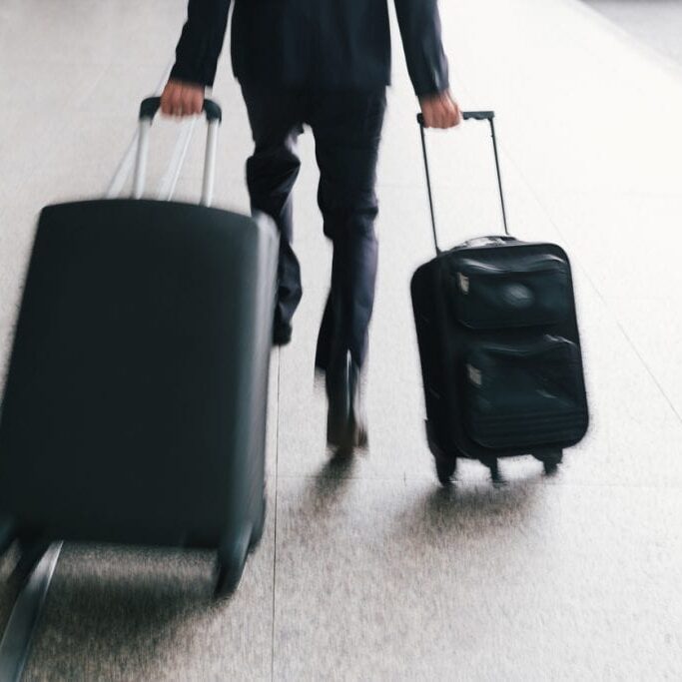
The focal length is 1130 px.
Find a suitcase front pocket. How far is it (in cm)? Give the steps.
Position in the image: (525, 393)
Edge pixels: (466, 401), (581, 386)
Span in the image = √((581 − 466)² + (401 − 386)²) = 116 px
Physical span ≈ 28.3 cm
Distance = focal length × physical span / span in the image = 1130 × 28.3 / 116 = 275.7 cm
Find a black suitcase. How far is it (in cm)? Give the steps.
Position in the image: (498, 348)
Edge pixels: (471, 112), (498, 477)
Span in the image = √((498 − 471)² + (477 − 112)²) = 366 px
Physical span ≈ 89.6 cm
Distance = focal length × physical span / span in the image = 1130 × 89.6 / 366 = 276.6 cm
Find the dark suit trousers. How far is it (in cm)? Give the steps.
Position in the image: (336, 201)
Edge pixels: (308, 91), (343, 360)
Span in the image = √((343 − 308)² + (360 − 91)²) = 271 px
Physical span ≈ 69.6 cm
Distance = focal length × physical span / span in the image = 1130 × 69.6 / 271 = 290.2 cm
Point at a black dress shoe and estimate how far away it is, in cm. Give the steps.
Position in the image: (345, 407)
Edge pixels: (346, 353), (347, 453)
Span in the image = √((347 − 346)² + (453 − 353)²) = 100 px
Physical span ≈ 25.8 cm
Distance = focal length × physical span / span in the image = 1130 × 25.8 / 100 = 291.5 cm
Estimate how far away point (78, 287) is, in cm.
236.1
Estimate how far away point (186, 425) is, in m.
2.36
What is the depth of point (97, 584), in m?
2.61
